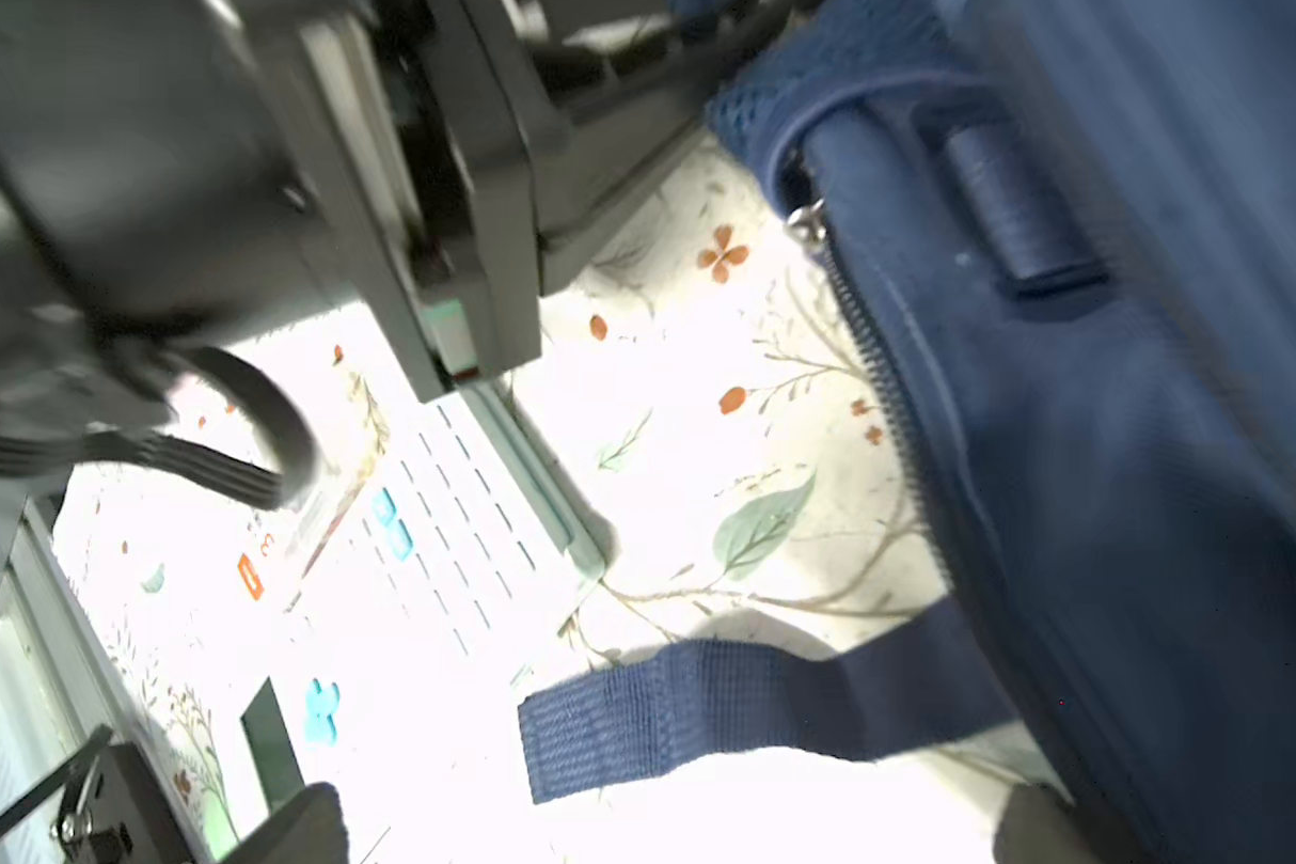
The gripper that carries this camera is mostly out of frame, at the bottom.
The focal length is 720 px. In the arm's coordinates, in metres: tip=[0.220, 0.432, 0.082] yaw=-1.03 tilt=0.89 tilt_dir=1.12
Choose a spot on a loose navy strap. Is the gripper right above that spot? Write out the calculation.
Loose navy strap: at (745, 712)
Where the gripper would land: (842, 749)
Gap right in the picture ≈ -0.017 m
Gap up in the picture ≈ 0.006 m
Picture right, in the arm's axes = (cos(yaw), sin(yaw)) = (cos(-1.03), sin(-1.03)) = (0.515, -0.857)
Picture up, in the arm's axes = (-sin(yaw), cos(yaw)) = (0.857, 0.515)
Move = gap right × picture right + gap up × picture up = -0.017 × (0.515, -0.857) + 0.006 × (0.857, 0.515) = (-0.004, 0.018) m
Goal = tip + move = (0.220, 0.432) + (-0.004, 0.018) = (0.216, 0.450) m
Length of the move = √((-0.004)² + 0.018²) = 0.018 m
Lined up (within 0.02 m)? 0.018 < 0.02, so yes
